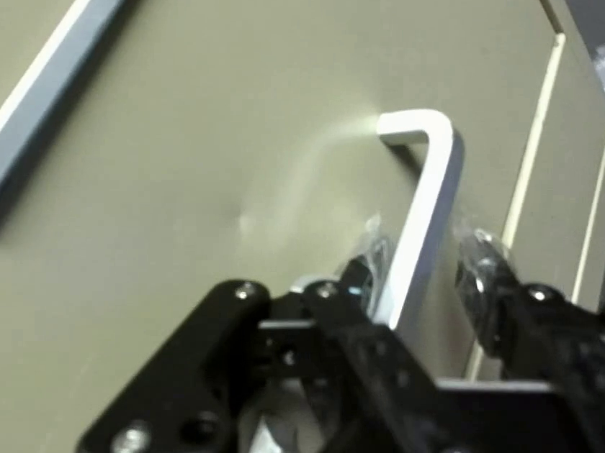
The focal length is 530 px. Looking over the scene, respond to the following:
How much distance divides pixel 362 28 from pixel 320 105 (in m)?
0.036

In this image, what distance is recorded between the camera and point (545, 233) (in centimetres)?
26.5

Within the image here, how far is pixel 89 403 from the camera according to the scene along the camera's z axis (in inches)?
4.57

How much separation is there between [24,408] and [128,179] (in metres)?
0.052

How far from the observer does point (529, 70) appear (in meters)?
0.264

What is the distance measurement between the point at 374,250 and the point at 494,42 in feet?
0.462

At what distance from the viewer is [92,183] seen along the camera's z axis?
0.118m

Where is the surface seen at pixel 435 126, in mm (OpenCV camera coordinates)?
(43, -32, 168)

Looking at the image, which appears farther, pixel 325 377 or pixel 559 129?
pixel 559 129

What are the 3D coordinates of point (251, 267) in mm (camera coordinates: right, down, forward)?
(-14, 11, 147)

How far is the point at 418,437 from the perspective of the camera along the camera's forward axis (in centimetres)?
7.4

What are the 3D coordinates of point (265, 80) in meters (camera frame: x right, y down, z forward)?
(-0.011, -0.042, 0.152)

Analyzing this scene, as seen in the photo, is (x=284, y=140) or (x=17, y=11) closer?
(x=17, y=11)

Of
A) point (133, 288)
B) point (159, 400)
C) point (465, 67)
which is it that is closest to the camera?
point (159, 400)

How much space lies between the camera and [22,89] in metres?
0.107

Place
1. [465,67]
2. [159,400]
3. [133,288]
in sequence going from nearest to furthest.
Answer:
[159,400], [133,288], [465,67]

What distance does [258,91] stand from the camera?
5.92 inches

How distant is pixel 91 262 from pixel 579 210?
10.68 inches

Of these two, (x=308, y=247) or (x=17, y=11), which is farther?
(x=308, y=247)

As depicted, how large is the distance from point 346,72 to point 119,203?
0.090 m

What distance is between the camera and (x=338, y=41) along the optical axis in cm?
17.2

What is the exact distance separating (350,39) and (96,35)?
8.8cm

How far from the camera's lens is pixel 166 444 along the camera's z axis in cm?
8.2
